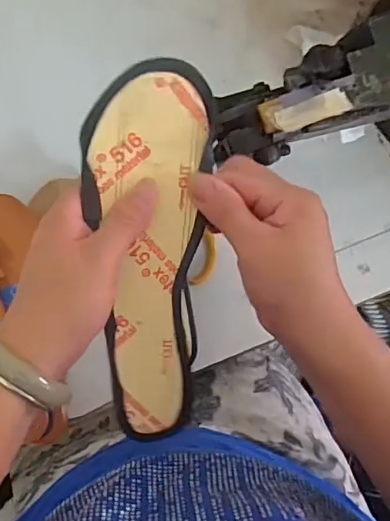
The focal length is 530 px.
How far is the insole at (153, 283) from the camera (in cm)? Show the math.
Endpoints: (163, 56), (131, 436)
Real size: about 24.0 cm
Size in pixels = sqrt((163 - 131)^2 + (436 - 56)^2) = 381 px
Distance from the camera = focal length * real size / size in pixels = 530 * 24.0 / 381 = 33.4 cm
